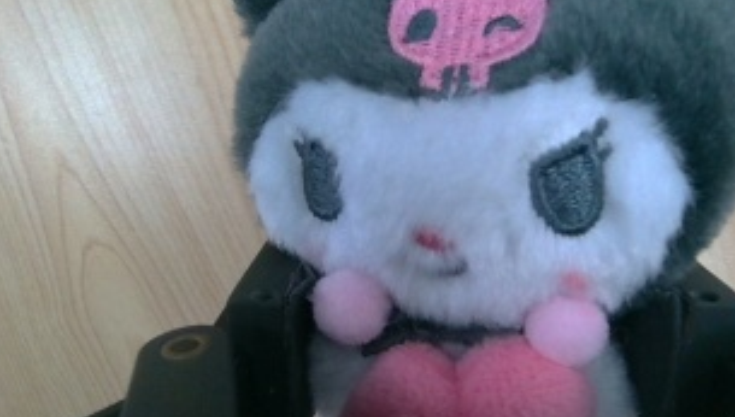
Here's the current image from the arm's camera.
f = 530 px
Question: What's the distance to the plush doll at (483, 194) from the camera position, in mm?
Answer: It's roughly 67 mm from the lens.

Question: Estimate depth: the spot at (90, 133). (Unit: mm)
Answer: Depth: 190 mm.

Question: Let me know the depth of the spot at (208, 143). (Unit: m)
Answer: That's 0.19 m.

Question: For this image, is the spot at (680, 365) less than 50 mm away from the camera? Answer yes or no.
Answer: no

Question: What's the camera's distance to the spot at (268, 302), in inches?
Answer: 3 in from the camera.

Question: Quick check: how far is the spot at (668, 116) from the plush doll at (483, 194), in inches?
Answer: Around 1 in, point to point.

